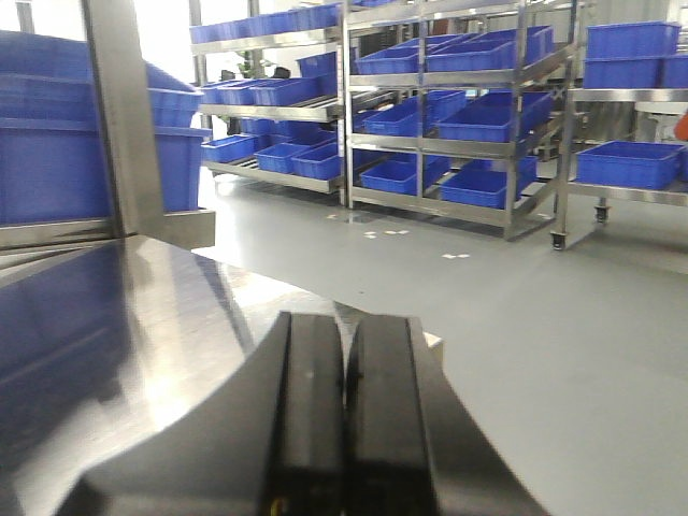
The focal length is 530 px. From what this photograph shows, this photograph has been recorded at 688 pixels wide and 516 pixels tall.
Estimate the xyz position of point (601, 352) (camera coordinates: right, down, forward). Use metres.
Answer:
(0.953, 0.416, 1.886)

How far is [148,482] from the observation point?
0.06 meters

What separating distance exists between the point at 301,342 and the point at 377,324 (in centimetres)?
1.6

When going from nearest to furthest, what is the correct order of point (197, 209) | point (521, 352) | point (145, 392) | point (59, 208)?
1. point (145, 392)
2. point (59, 208)
3. point (197, 209)
4. point (521, 352)

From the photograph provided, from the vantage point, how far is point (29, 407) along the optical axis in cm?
39.0

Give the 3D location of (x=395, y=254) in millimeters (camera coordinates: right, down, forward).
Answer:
(358, 113, 2939)

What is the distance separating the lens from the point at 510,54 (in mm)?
3006

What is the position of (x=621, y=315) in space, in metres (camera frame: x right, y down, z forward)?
(1.163, 0.327, 2.140)

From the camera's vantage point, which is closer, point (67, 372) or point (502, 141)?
point (67, 372)

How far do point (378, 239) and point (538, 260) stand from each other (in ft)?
2.97

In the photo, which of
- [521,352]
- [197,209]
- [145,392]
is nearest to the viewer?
[145,392]

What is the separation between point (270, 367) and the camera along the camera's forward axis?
98 millimetres

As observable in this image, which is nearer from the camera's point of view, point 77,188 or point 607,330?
point 77,188

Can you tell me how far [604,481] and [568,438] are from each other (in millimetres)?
164

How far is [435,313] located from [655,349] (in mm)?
784

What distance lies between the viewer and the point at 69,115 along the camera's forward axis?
2.468 feet

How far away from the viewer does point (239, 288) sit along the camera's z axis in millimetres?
598

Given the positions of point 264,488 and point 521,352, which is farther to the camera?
point 521,352

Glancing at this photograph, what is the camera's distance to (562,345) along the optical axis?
1.94m

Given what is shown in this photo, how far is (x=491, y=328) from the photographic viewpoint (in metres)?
2.08

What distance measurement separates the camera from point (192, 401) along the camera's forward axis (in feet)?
1.28

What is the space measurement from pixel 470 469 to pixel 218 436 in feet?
0.11

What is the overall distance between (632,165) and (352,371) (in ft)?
9.79
